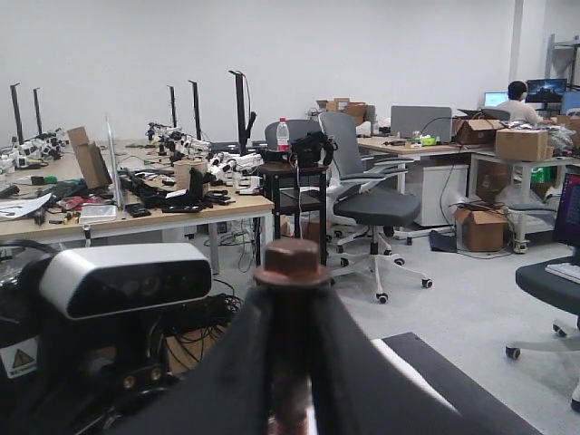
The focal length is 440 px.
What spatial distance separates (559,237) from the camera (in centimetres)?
194.5

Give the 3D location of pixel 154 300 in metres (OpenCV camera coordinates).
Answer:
(-0.063, 0.048, 0.206)

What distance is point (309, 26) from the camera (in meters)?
4.278

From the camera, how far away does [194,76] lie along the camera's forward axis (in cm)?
405.7

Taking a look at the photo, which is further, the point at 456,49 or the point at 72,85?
the point at 456,49

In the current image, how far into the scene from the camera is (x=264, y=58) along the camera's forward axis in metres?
4.215

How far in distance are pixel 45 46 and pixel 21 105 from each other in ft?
1.702

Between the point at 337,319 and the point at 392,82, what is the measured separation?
15.953 feet

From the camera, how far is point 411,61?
15.383 feet

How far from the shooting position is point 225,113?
13.842 ft

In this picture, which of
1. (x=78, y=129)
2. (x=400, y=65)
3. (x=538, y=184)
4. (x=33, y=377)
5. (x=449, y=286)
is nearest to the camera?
(x=33, y=377)

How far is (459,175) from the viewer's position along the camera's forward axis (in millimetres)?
3448

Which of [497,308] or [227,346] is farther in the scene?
[497,308]

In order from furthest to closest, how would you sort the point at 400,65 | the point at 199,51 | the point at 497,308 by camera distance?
the point at 400,65 > the point at 199,51 > the point at 497,308

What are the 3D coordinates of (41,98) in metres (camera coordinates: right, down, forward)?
(-2.052, -0.810, 3.689)

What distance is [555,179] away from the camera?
11.385 feet

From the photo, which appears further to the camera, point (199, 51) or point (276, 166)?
point (199, 51)

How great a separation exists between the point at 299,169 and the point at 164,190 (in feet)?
2.029

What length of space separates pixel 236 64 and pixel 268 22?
19.58 inches

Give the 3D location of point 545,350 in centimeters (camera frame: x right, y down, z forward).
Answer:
(107.3, 64.7, 188.5)

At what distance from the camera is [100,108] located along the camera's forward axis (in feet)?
12.672

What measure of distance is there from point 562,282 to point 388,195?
126.6 centimetres

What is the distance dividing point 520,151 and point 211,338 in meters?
2.357
